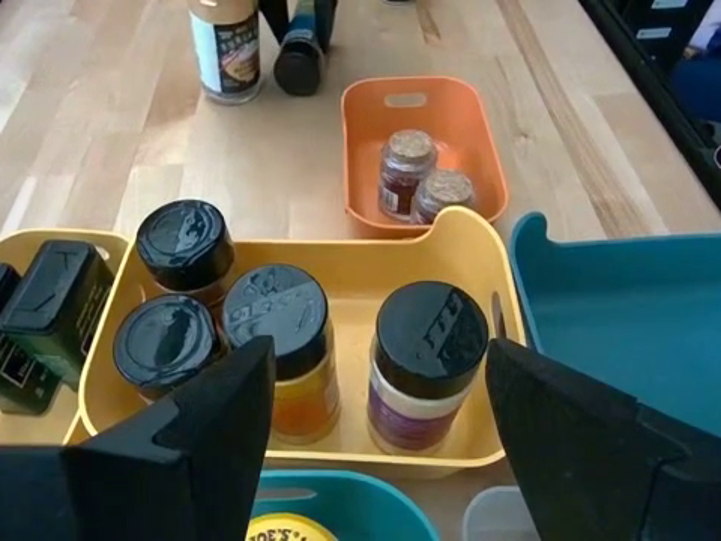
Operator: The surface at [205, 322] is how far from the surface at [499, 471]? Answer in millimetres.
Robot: Roughly 182 mm
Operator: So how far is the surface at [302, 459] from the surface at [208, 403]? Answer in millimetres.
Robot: Roughly 148 mm
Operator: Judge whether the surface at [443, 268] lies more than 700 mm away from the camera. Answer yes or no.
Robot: No
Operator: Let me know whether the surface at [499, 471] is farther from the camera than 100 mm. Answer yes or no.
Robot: Yes
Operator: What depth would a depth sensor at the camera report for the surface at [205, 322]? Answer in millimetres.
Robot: Roughly 202 mm
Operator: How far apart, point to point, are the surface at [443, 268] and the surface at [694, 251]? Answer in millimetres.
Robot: Roughly 156 mm
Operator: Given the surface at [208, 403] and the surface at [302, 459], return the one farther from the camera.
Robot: The surface at [302, 459]
